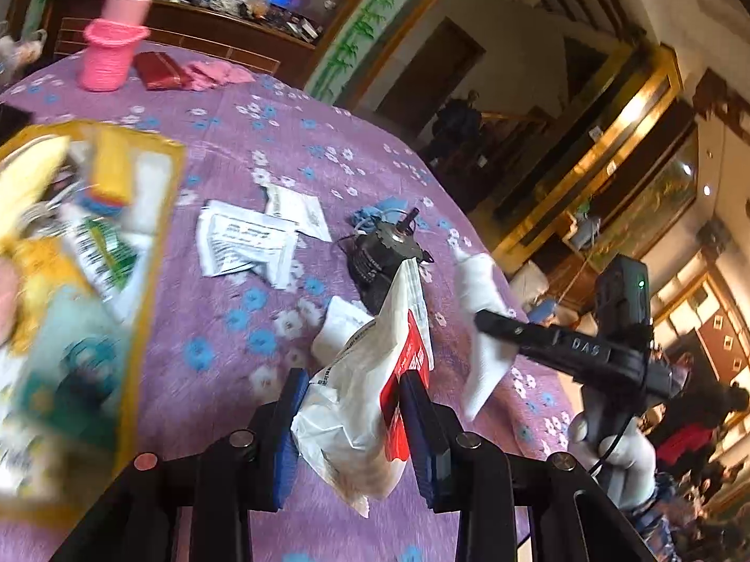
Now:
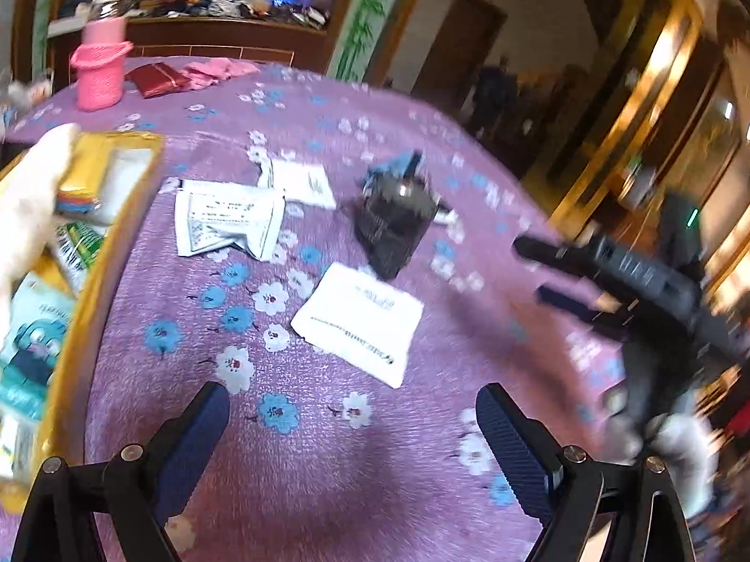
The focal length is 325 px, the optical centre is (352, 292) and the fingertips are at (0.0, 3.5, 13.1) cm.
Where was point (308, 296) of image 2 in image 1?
[319, 325]
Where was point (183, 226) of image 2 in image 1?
[206, 245]
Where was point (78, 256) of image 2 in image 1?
[101, 260]
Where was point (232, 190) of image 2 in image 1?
[250, 216]
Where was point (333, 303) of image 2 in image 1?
[342, 333]
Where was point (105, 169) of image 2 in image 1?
[133, 172]
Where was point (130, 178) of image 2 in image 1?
[155, 186]
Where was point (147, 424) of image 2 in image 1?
[194, 439]
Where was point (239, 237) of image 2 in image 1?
[259, 264]
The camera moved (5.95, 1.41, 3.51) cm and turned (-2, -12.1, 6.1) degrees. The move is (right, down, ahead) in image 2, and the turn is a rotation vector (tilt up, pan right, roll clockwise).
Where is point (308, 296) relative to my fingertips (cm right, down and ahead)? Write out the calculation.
Same point in image 1: (319, 325)
Lens distortion: small
With the camera's turn undone = (319, 325) rotated by (2, 12.1, -6.1) degrees = (391, 313)
Disparity in x = 391 - 308 = 83 px
Pixels from centre = 391 - 352 = 39 px
Depth = (focal length * move right - pixels from centre * move ahead) / disparity = (325 * 5.95 - 39 * 3.51) / 83 = (1933.75 - 136.89) / 83 = 1796.86 / 83 = 21.6 cm
Right of the camera = (x - centre x) * depth / focal length = (308 - 352) * 21.6 / 325 = -2.9 cm
Down from the camera = (y - centre y) * depth / focal length = (296 - 292) * 21.6 / 325 = 0.3 cm
From the fingertips = (right, down, depth) - fingertips = (-2.9, 0.3, 21.6) - (0.0, 3.5, 13.1) = (-2.9, -3.2, 8.5) cm
Would the fingertips close on that exact spot? no
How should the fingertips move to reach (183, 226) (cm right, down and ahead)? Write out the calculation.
Same point in image 1: (206, 245)
Lens distortion: too large to triangulate
Depth by eye ≈ 21.2 cm
Right of the camera ≈ -12.5 cm
Down from the camera ≈ -4.9 cm
From the fingertips = (right, down, depth) - fingertips = (-12.5, -4.9, 21.2) - (0.0, 3.5, 13.1) = (-12.5, -8.4, 8.1) cm
Would the fingertips close on that exact spot? no
